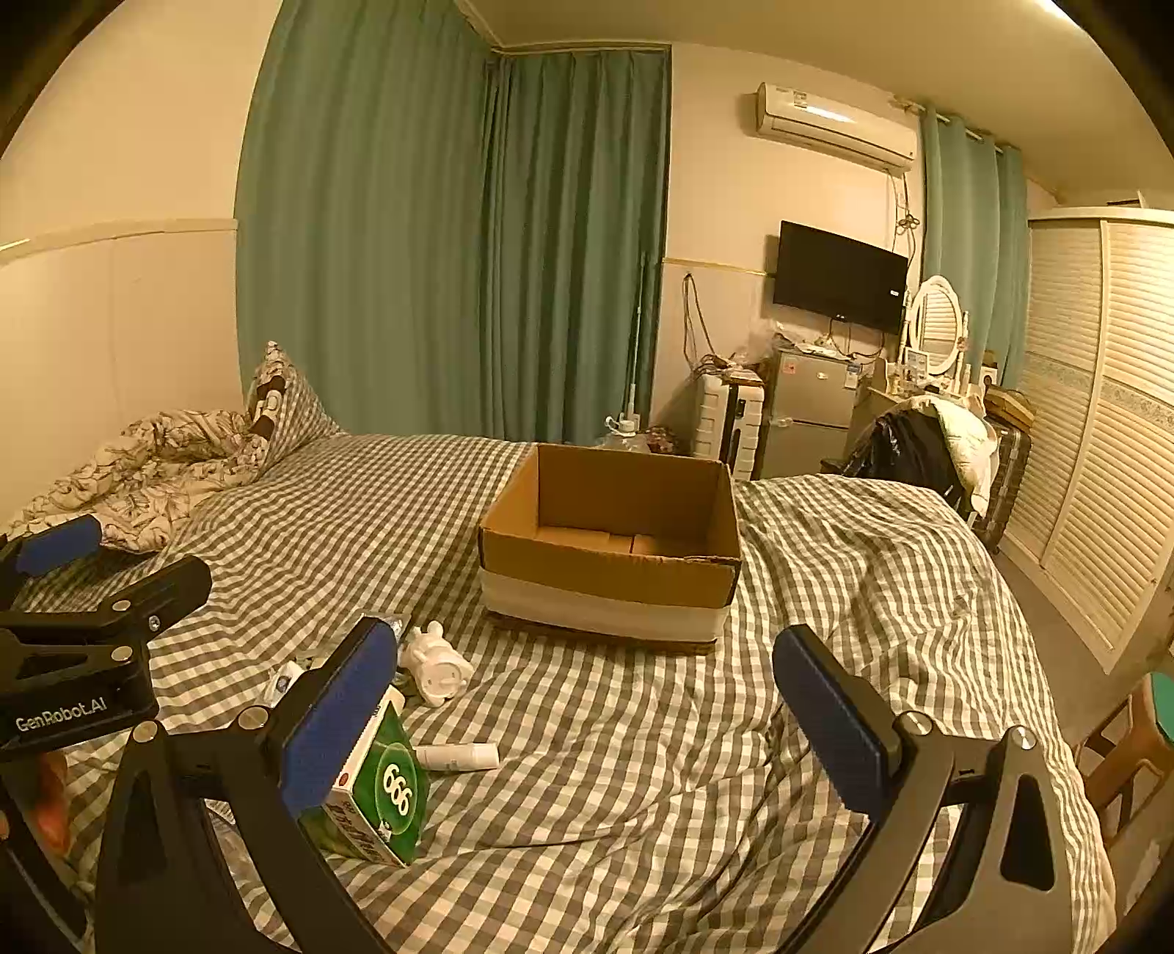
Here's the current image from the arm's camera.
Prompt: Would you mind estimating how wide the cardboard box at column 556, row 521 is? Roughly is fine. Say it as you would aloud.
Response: Twenty-one centimetres

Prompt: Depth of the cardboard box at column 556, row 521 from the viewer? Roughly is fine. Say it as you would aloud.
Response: Fifty-six centimetres

